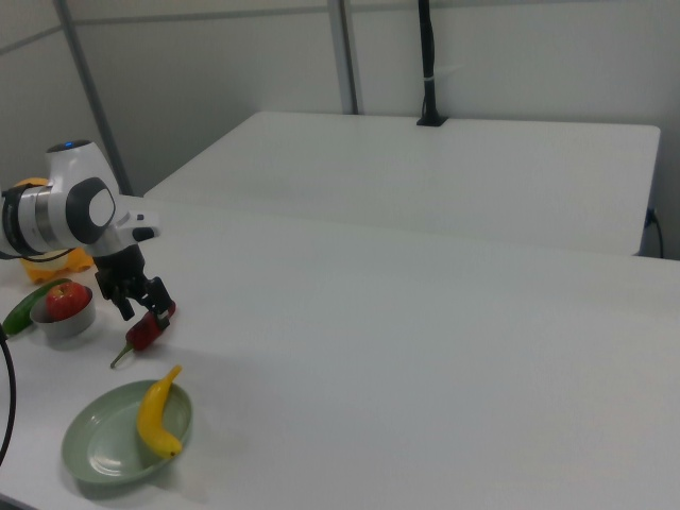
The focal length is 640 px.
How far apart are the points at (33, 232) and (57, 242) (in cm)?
3.5
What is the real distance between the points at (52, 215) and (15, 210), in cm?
5.8
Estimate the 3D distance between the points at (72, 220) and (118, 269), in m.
0.173
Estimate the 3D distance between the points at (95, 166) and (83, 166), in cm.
2.3
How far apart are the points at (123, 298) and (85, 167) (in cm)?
29.6
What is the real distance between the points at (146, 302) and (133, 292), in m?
0.027
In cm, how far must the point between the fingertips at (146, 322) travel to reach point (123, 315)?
4.6
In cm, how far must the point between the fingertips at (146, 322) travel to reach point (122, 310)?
4.9
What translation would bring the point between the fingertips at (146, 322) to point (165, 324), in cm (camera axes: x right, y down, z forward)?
4.5, 0.0, -3.7
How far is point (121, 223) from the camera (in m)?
1.040
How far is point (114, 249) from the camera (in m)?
1.043
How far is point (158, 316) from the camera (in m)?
1.120
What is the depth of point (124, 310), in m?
1.178
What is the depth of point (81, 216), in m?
0.917
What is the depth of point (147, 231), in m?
1.053
